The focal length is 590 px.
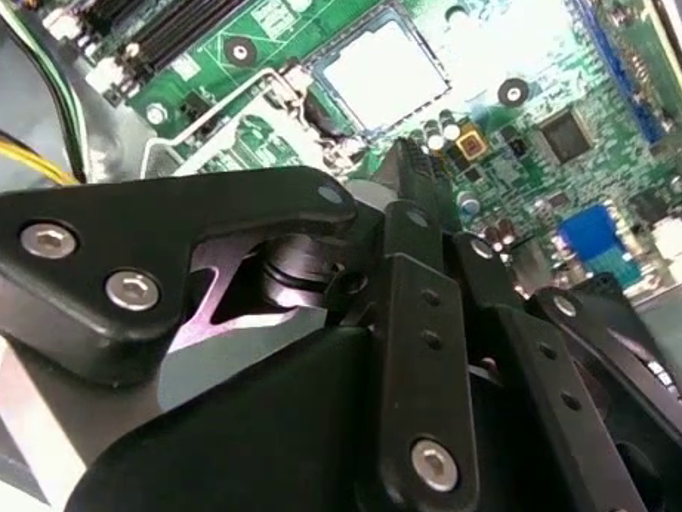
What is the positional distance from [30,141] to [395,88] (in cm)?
15.9

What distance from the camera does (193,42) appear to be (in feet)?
0.69

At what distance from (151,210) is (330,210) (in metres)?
0.03

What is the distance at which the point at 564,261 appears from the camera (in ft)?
0.87

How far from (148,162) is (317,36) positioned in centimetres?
9.2

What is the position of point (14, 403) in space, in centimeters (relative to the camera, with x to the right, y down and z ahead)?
(-3.9, 1.8, 7.3)

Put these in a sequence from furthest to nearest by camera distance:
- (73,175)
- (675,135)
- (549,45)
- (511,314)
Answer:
(73,175) → (549,45) → (675,135) → (511,314)

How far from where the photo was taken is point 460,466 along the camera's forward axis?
6.6cm

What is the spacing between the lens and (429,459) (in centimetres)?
6.5

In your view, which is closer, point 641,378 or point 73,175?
point 641,378

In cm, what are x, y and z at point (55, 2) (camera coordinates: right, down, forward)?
(-10.3, -9.1, 20.8)

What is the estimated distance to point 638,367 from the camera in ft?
0.36

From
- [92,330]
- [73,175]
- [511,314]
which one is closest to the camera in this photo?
[92,330]

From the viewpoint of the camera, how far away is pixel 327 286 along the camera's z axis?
0.12 m

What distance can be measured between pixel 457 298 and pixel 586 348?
0.03 meters

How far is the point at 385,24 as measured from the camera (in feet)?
0.68

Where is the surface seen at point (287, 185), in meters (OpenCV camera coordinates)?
(-0.010, -0.013, 0.109)

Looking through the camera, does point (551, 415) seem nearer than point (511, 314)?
Yes

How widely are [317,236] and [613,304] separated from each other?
0.446 feet

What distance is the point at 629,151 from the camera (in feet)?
0.78

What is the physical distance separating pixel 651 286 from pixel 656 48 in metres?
0.12

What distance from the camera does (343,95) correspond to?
0.22 meters

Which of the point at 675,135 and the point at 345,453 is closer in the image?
the point at 345,453
